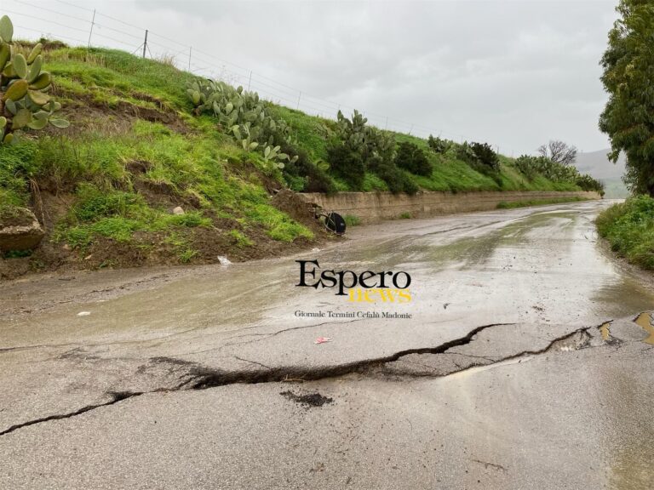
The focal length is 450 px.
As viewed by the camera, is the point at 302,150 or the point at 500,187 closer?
the point at 302,150

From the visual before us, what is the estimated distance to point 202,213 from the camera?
9961 millimetres

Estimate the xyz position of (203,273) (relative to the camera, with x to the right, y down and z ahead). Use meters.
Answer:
(-2.12, 0.49, 7.71)

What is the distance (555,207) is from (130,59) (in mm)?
26174

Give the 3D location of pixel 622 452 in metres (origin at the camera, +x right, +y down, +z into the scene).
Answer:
(1.64, 1.15, 2.49)

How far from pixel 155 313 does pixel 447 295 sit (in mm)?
3652

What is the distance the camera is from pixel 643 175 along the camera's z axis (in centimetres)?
1842

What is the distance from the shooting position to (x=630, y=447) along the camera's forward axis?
8.29ft

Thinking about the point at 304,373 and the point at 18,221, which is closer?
the point at 304,373

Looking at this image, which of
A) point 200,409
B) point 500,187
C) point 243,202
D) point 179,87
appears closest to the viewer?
point 200,409

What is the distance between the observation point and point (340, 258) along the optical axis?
30.7 ft

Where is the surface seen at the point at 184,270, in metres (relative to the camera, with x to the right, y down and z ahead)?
(-2.52, 0.44, 7.93)

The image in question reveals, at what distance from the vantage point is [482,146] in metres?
34.7

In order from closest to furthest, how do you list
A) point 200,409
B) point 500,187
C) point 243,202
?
point 200,409
point 243,202
point 500,187

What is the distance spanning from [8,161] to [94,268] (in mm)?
2578

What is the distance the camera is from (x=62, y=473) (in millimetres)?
2203

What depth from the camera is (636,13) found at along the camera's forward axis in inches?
635

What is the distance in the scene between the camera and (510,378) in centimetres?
342

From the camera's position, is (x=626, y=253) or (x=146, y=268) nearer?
(x=146, y=268)

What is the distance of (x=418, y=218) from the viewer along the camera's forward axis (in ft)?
71.1

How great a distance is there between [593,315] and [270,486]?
14.4ft

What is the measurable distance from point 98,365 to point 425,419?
8.26ft

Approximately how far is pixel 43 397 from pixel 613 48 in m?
23.3
